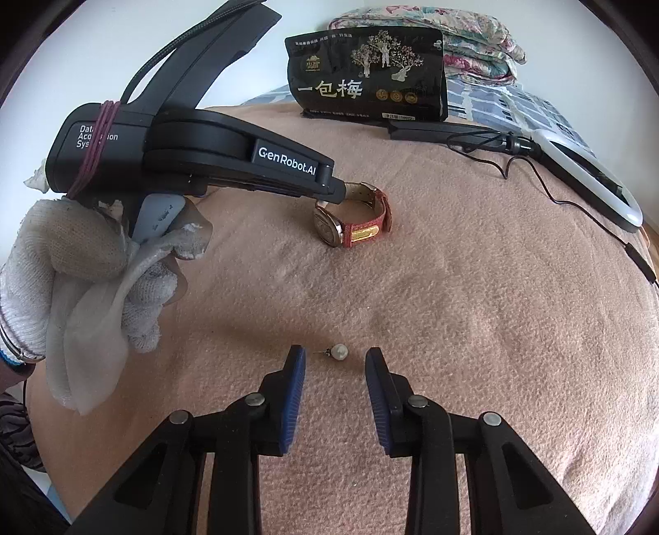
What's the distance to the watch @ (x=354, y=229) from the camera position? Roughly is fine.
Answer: Approximately 17 centimetres.
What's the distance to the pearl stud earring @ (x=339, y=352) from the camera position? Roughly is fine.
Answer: Approximately 13 centimetres.
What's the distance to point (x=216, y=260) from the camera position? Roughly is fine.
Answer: Approximately 19 centimetres.
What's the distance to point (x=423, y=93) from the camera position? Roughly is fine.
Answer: Approximately 23 centimetres.
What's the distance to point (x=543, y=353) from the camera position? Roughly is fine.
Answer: Approximately 12 centimetres.
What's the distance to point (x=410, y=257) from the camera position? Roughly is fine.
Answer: Approximately 17 centimetres.
